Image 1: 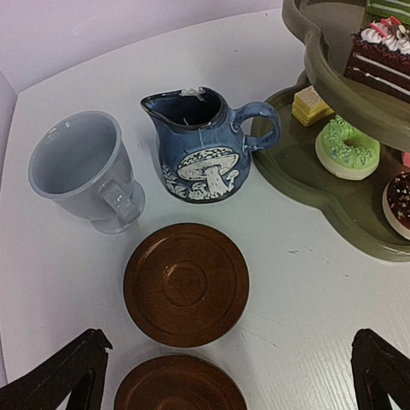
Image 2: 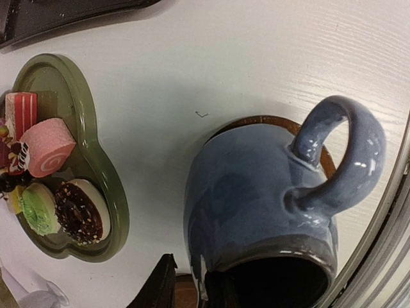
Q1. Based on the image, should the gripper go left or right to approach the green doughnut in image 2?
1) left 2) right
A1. 1)

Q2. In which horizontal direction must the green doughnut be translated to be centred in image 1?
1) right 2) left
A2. 2)

